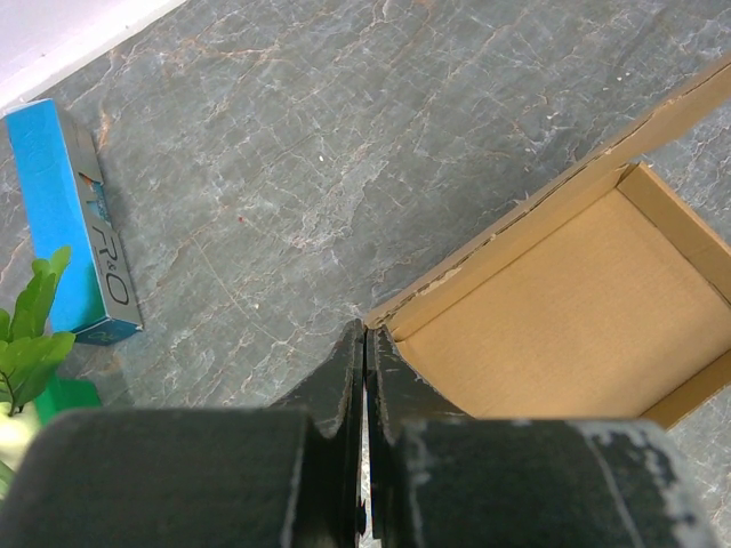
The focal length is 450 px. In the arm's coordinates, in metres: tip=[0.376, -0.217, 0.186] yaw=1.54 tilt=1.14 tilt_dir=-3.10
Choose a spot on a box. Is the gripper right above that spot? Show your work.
Box: at (59, 174)
Going straight down, the gripper lands at: (406, 366)
Offset right in the image ≈ -0.246 m
Offset up in the image ≈ 0.138 m
Image right, in the arm's axes = (cos(yaw), sin(yaw)) = (cos(1.54), sin(1.54)) = (0.031, 1.000)
Image up, in the arm's axes = (-sin(yaw), cos(yaw)) = (-1.000, 0.031)
Move = offset right × image right + offset up × image up = -0.246 × (0.031, 1.000) + 0.138 × (-1.000, 0.031) = (-0.146, -0.242) m
New position = tip + move = (0.376, -0.217) + (-0.146, -0.242) = (0.230, -0.459) m
Distance to move = √((-0.146)² + (-0.242)²) = 0.283 m
Lined up (within 0.02 m)? 0.283 ≥ 0.02, so no
